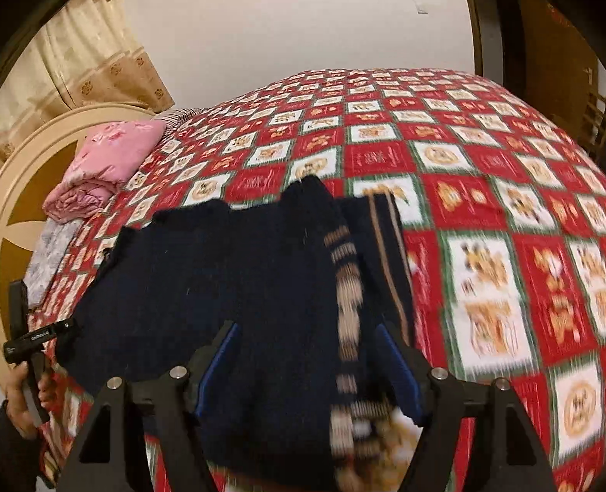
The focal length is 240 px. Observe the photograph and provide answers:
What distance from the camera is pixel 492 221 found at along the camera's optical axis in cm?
19.9

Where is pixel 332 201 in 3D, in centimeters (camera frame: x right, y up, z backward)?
(2.8, 4.4, -22.8)

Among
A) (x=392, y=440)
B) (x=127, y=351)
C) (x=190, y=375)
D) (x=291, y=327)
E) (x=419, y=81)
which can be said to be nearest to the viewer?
(x=190, y=375)

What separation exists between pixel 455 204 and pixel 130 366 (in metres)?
0.42

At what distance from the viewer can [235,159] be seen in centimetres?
44.9

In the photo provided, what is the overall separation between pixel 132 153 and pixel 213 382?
1.00 m

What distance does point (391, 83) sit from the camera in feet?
2.02

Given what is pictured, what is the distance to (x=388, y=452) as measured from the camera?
10.3cm

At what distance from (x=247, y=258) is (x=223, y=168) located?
27.4cm

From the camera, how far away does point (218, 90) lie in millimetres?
1405

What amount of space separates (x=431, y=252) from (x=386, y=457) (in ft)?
0.59

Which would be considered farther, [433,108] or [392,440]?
[433,108]

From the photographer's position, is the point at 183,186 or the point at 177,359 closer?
the point at 177,359

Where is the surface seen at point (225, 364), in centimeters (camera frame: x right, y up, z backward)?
(-3.3, -4.9, -8.7)

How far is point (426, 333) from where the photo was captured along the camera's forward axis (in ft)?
0.52

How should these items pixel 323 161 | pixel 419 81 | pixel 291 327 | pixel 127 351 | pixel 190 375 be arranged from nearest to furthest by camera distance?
1. pixel 190 375
2. pixel 291 327
3. pixel 127 351
4. pixel 323 161
5. pixel 419 81

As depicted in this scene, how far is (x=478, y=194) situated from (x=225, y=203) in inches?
12.42

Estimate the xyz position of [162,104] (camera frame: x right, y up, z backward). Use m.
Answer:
(-1.002, 1.035, -1.259)

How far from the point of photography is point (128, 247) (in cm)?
32.9

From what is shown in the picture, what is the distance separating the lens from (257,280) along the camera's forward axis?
215 mm

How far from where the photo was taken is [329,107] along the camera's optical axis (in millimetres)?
532

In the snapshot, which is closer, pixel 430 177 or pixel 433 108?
pixel 430 177

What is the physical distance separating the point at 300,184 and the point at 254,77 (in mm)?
1660
